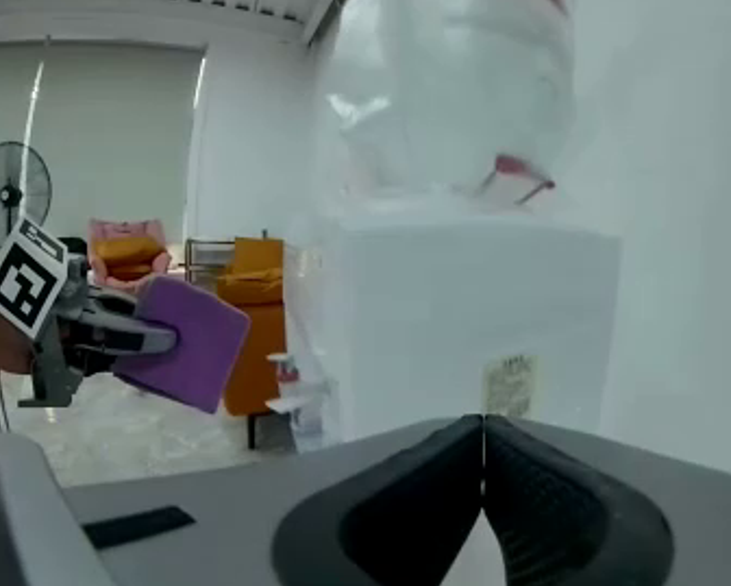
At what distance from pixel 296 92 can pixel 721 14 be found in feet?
11.37

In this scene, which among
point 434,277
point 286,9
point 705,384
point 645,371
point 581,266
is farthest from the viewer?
point 286,9

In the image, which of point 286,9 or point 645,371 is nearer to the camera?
point 645,371

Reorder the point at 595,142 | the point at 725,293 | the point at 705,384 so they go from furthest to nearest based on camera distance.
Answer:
1. the point at 595,142
2. the point at 705,384
3. the point at 725,293

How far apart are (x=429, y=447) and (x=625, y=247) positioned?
1.842 feet

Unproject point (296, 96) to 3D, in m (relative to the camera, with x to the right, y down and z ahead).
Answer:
(-0.782, -1.871, 3.063)

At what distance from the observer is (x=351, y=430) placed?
19.4cm

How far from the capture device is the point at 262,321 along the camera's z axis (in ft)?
4.02

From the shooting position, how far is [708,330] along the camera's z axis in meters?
0.32

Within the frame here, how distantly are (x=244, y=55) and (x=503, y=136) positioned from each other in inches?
144.09

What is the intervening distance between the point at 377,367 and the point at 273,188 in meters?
3.26

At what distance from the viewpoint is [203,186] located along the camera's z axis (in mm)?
3032

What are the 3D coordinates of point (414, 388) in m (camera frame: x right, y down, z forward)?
(0.027, 0.058, 0.196)

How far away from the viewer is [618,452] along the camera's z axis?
0.07 m

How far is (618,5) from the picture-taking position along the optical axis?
0.36 metres

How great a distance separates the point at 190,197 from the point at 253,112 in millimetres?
964

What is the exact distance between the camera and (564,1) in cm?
21.0

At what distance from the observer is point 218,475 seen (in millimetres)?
82

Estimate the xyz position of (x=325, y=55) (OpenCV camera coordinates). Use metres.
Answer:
(-0.505, -2.084, 2.659)

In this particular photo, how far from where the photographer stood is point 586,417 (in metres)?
0.28

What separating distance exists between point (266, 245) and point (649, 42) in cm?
262.8

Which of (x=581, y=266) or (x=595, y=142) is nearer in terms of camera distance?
(x=581, y=266)
